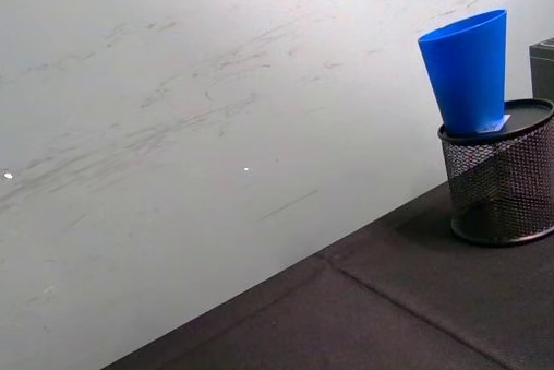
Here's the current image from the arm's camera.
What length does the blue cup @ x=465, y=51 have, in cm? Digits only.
9.0
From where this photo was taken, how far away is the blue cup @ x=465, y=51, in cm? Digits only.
32.0
